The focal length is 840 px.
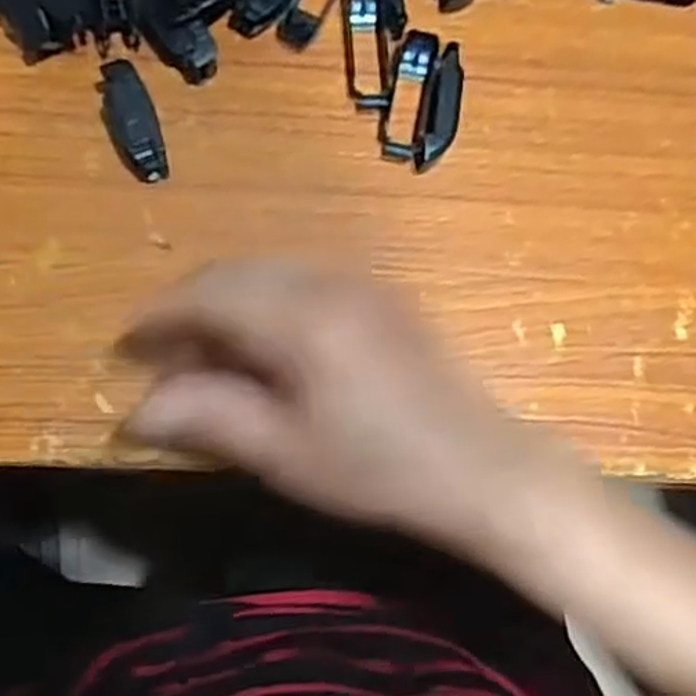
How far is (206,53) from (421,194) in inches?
4.36

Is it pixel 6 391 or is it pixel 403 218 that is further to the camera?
pixel 403 218

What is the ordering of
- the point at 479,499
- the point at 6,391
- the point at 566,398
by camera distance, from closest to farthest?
1. the point at 479,499
2. the point at 6,391
3. the point at 566,398

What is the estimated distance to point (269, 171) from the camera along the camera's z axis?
38.1 centimetres

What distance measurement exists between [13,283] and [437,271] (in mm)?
184

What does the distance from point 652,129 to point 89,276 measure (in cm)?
26.1

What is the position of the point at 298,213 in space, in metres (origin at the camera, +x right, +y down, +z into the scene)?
(-0.022, -0.058, 0.379)

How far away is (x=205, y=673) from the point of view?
378 mm

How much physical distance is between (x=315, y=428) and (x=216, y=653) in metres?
0.180

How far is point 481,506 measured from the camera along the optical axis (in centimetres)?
28.1

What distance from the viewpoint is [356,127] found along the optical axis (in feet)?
1.280

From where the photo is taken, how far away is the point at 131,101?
1.179ft

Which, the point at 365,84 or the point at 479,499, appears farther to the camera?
the point at 365,84

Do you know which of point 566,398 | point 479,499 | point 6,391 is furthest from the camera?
point 566,398

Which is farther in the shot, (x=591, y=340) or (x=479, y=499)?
(x=591, y=340)

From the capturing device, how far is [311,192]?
1.252 feet

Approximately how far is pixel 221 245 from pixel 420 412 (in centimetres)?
13.8

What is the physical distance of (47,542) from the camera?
2.845ft

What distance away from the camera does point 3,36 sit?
374 mm

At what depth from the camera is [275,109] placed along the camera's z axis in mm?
389

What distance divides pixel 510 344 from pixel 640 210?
0.088 m

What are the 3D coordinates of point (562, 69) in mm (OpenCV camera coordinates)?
(96, -124, 408)

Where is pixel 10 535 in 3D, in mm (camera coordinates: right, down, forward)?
(-358, 198, 848)
